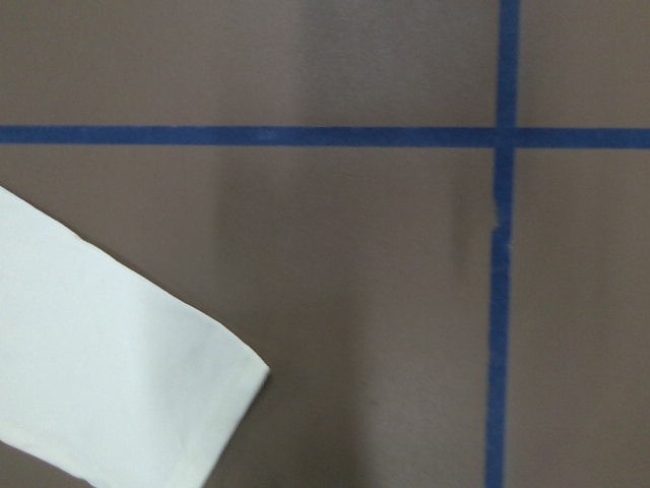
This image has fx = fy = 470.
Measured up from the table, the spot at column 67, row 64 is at 0.0 in.
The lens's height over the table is 9.7 in.
